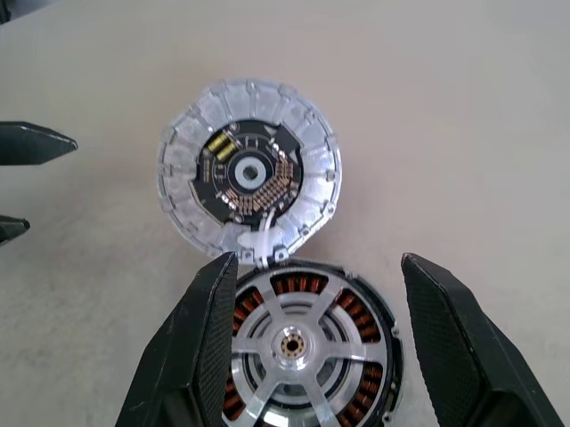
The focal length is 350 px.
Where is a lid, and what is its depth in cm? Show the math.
Pixel: (250, 157)
Endpoints: (183, 235), (315, 107)
Apparent span = sqrt((315 - 183)^2 + (235 - 107)^2) = 184 px
True span ≈ 8.4 cm
Distance from the camera = focal length * true span / apparent span = 350 * 8.4 / 184 = 16.0 cm
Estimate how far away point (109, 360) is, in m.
0.18
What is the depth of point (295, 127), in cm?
16.3
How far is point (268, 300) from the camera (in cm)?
14.7
